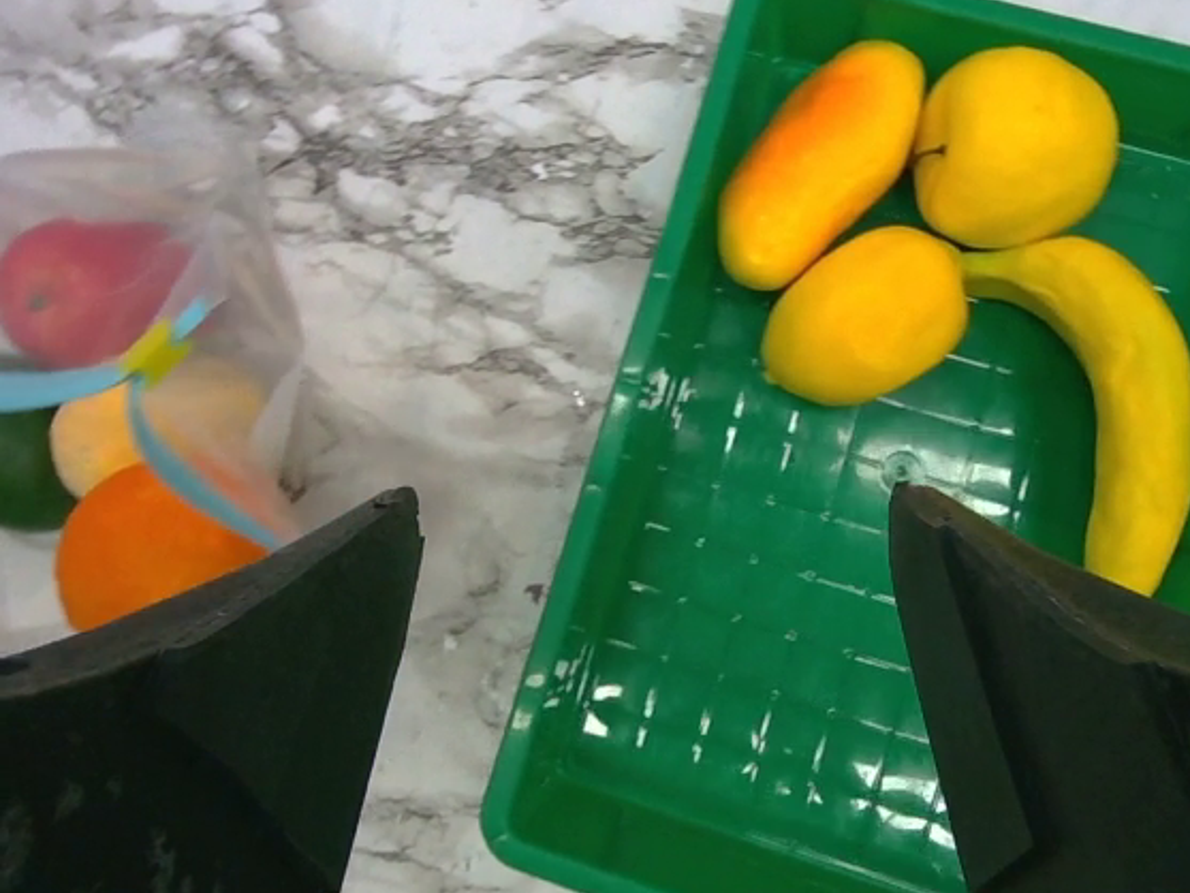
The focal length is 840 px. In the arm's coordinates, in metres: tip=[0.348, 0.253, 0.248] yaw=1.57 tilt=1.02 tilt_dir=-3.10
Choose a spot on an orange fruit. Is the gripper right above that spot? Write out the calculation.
Orange fruit: at (135, 547)
Where the gripper would land: (717, 519)
Error right in the image ≈ -0.184 m
Error up in the image ≈ -0.007 m
Image right, in the arm's axes = (cos(yaw), sin(yaw)) = (cos(1.57), sin(1.57)) = (0.001, 1.000)
Image up, in the arm's axes = (-sin(yaw), cos(yaw)) = (-1.000, 0.001)
Move = error right × image right + error up × image up = -0.184 × (0.001, 1.000) + (-0.007) × (-1.000, 0.001) = (0.007, -0.184) m
New position = tip + move = (0.348, 0.253) + (0.007, -0.184) = (0.355, 0.069) m
Distance to move = √(0.007² + (-0.184)²) = 0.184 m
Lined up (within 0.02 m)? 0.184 ≥ 0.02, so no
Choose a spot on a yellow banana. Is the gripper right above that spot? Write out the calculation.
Yellow banana: at (1071, 280)
Where the gripper would land: (717, 519)
Error right in the image ≈ 0.139 m
Error up in the image ≈ 0.086 m
Image right, in the arm's axes = (cos(yaw), sin(yaw)) = (cos(1.57), sin(1.57)) = (0.001, 1.000)
Image up, in the arm's axes = (-sin(yaw), cos(yaw)) = (-1.000, 0.001)
Move = error right × image right + error up × image up = 0.139 × (0.001, 1.000) + 0.086 × (-1.000, 0.001) = (-0.086, 0.139) m
New position = tip + move = (0.348, 0.253) + (-0.086, 0.139) = (0.262, 0.392) m
Distance to move = √((-0.086)² + 0.139²) = 0.163 m
Lined up (within 0.02 m)? 0.163 ≥ 0.02, so no
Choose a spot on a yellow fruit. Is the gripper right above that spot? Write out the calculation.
Yellow fruit: at (1018, 137)
Where the gripper would land: (717, 519)
Error right in the image ≈ 0.118 m
Error up in the image ≈ 0.137 m
Image right, in the arm's axes = (cos(yaw), sin(yaw)) = (cos(1.57), sin(1.57)) = (0.001, 1.000)
Image up, in the arm's axes = (-sin(yaw), cos(yaw)) = (-1.000, 0.001)
Move = error right × image right + error up × image up = 0.118 × (0.001, 1.000) + 0.137 × (-1.000, 0.001) = (-0.137, 0.118) m
New position = tip + move = (0.348, 0.253) + (-0.137, 0.118) = (0.211, 0.371) m
Distance to move = √((-0.137)² + 0.118²) = 0.181 m
Lined up (within 0.02 m)? 0.181 ≥ 0.02, so no
